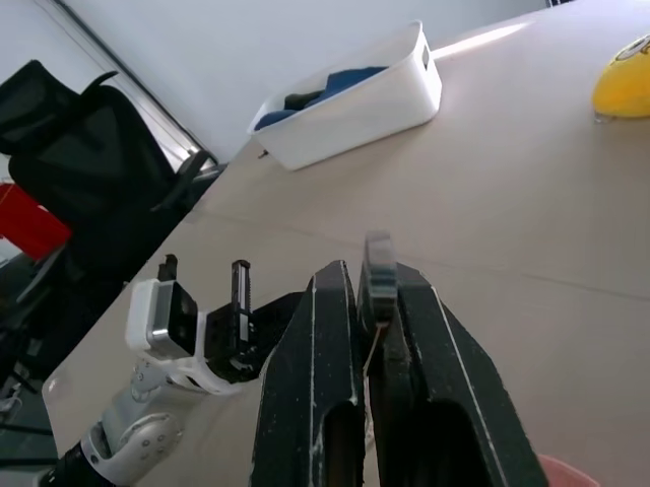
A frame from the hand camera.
1. How far is the spot at column 318, row 278 from me, looking through this camera (cm)?
8.1
2. Order the spot at column 318, row 275 and the spot at column 119, row 410 by distance to the camera: which is closest?
spot at column 318, row 275
3. Which one's further back, the spot at column 121, row 130 or the spot at column 479, row 268?
spot at column 121, row 130
